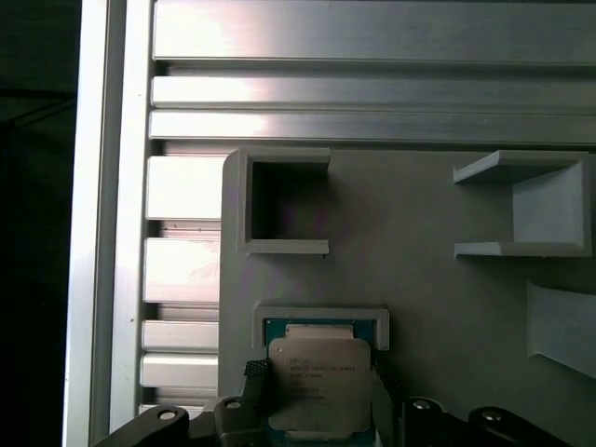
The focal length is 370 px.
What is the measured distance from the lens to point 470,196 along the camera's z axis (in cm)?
17.0

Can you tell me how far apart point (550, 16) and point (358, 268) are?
157 millimetres

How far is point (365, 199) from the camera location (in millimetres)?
172

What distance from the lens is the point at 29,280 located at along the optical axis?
1029mm

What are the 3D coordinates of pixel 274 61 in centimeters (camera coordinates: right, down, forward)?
(-1.1, -8.2, 18.2)

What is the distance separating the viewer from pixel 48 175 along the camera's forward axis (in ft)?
3.41

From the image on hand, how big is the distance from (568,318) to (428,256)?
0.06 m

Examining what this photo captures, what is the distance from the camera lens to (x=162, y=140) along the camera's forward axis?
0.605ft

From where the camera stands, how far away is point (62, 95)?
0.92 metres

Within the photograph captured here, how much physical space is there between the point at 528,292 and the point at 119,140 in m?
0.21

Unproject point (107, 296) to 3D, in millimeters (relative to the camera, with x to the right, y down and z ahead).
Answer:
(-92, 34, 180)

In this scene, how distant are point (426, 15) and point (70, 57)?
1.21m

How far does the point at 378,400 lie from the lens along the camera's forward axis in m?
0.14

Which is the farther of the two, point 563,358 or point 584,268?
point 584,268

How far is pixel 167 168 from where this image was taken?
7.11 inches

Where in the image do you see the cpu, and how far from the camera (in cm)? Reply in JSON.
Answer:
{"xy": [318, 384], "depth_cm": 14.9}

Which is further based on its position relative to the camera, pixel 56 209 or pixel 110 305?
pixel 56 209

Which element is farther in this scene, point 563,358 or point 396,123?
point 396,123
